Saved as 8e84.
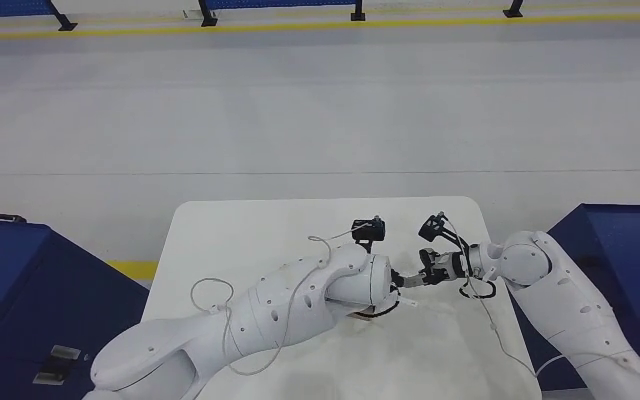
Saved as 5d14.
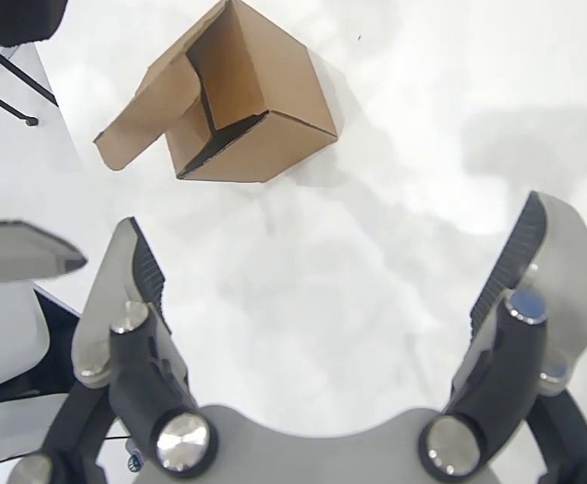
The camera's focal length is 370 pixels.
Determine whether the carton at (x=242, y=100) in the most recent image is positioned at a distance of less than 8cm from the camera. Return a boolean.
False
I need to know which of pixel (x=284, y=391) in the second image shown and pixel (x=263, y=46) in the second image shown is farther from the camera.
Pixel (x=284, y=391) in the second image shown.
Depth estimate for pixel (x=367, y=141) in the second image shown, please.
Around 24cm.
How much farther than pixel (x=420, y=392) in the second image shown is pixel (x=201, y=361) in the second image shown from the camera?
Around 11cm.
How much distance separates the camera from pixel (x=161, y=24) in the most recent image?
Around 35cm.
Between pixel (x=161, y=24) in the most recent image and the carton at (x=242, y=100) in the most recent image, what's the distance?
Around 24cm.
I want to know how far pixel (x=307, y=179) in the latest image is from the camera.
Around 27cm.
